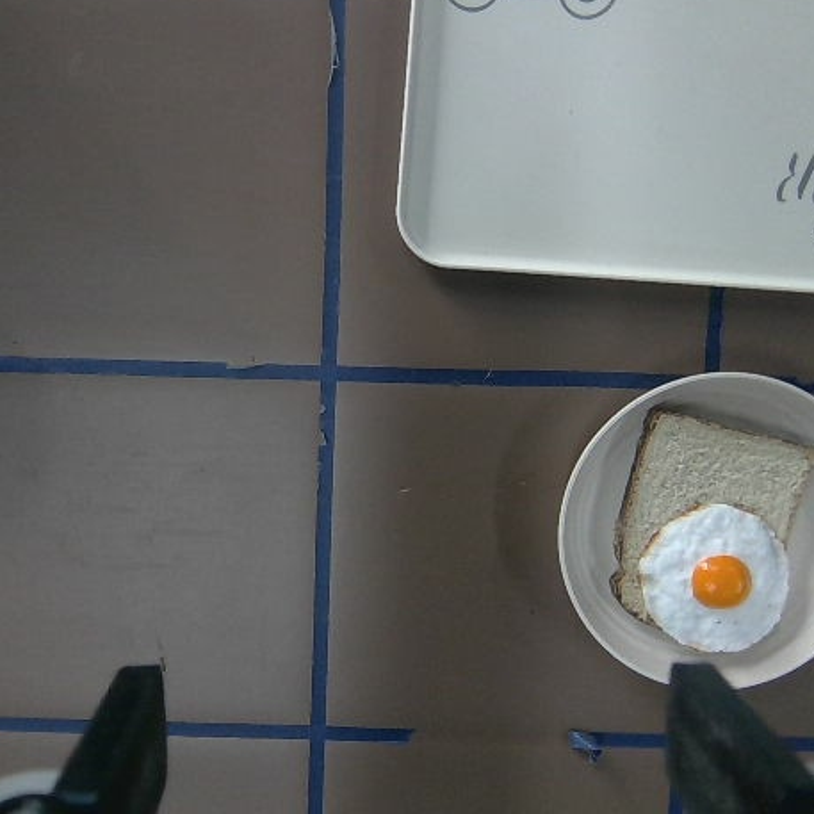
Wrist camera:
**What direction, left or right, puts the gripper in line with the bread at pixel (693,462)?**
right

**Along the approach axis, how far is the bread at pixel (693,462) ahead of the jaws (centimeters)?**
approx. 34.4 centimeters

